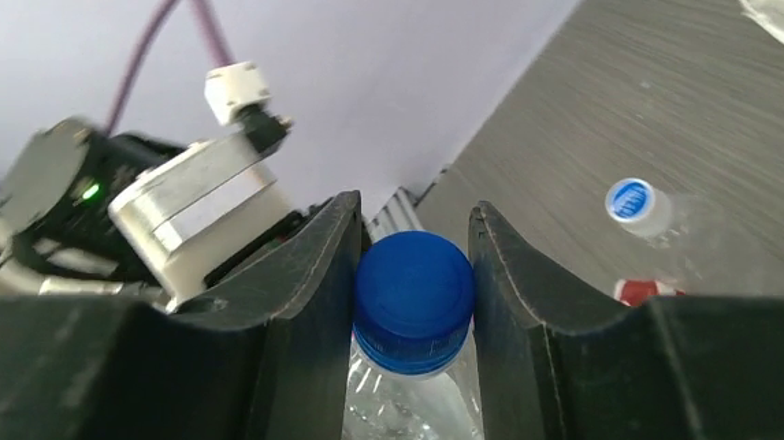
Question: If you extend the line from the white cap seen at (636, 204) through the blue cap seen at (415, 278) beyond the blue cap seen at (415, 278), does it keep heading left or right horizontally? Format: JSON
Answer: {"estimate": "left"}

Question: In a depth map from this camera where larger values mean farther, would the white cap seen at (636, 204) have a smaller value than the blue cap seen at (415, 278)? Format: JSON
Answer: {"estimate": "no"}

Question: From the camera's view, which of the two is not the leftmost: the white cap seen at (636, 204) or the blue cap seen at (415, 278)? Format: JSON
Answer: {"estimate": "the white cap"}

